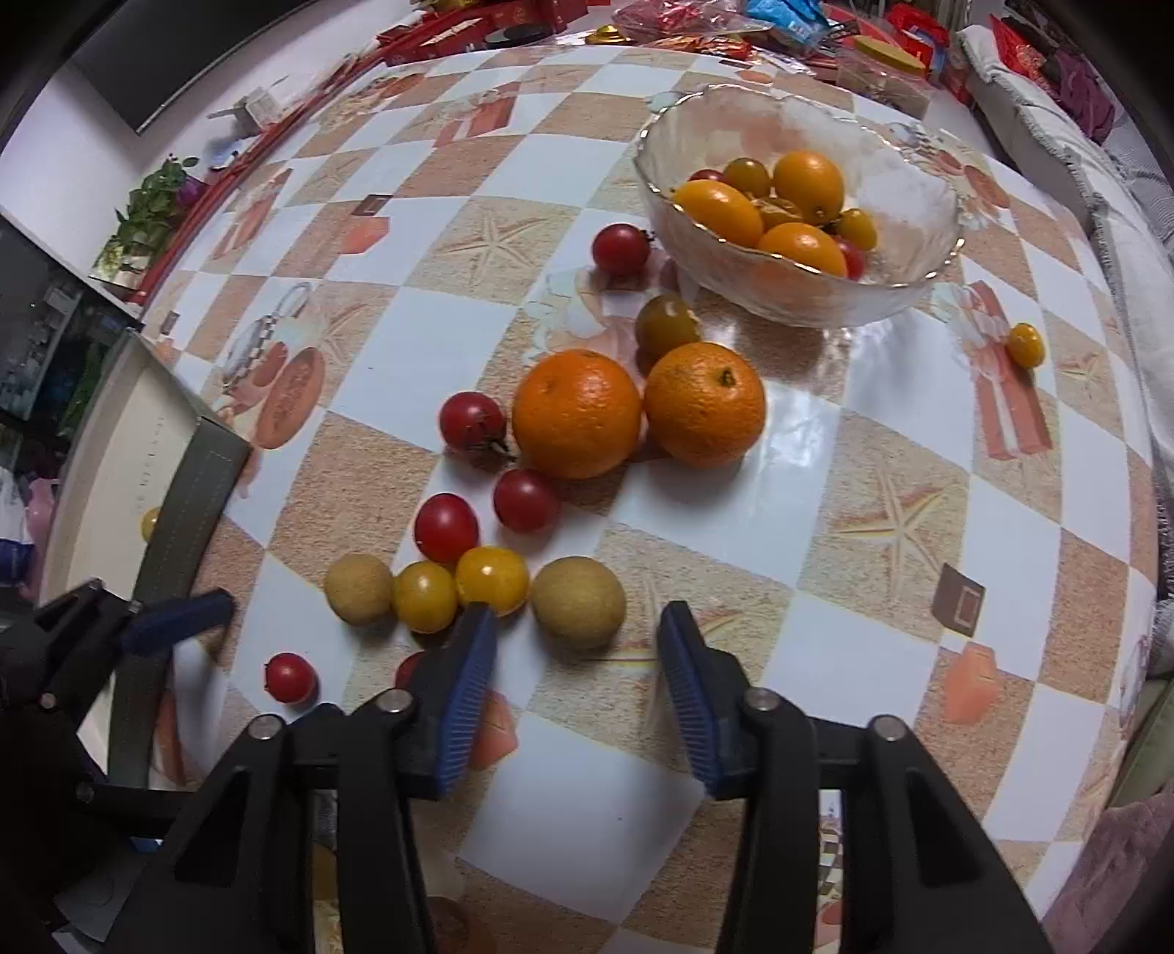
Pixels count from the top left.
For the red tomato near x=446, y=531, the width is two centimetres.
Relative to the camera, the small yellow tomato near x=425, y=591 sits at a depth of thirteen centimetres.
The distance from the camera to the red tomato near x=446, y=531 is thirteen centimetres.
